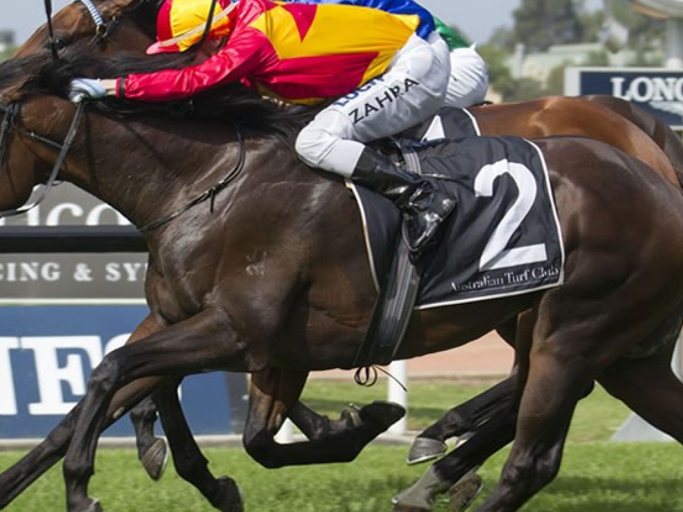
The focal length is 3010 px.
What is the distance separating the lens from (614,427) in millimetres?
16470

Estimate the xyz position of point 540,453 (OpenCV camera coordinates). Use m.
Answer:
(0.65, 0.65, 9.88)

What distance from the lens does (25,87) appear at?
31.9 ft

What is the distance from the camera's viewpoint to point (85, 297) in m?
16.8

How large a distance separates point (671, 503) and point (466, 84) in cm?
240

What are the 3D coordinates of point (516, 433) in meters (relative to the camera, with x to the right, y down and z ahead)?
(0.58, 0.59, 9.93)

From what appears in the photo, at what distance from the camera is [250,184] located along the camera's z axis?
966 centimetres

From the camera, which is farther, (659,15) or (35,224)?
(659,15)

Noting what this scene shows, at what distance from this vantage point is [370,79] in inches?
402

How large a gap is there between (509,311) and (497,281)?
0.28 m

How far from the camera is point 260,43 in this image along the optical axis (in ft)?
31.2

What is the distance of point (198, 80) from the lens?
9502mm

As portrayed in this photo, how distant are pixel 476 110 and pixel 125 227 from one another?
1.59m

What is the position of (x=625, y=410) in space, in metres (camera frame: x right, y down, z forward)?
(1.67, 0.91, 17.67)

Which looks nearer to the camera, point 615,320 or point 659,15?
point 615,320

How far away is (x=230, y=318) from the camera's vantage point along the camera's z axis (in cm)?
936

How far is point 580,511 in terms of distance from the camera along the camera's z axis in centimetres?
1180

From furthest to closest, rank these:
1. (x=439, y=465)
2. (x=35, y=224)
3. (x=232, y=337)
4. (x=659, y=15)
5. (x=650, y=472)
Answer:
(x=659, y=15) > (x=35, y=224) > (x=650, y=472) > (x=439, y=465) > (x=232, y=337)

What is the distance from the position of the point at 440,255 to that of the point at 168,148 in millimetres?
960

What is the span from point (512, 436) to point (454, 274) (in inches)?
79.8

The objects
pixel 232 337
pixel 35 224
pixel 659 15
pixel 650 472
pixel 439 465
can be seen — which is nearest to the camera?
pixel 232 337

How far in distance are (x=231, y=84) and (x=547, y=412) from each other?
4.89ft
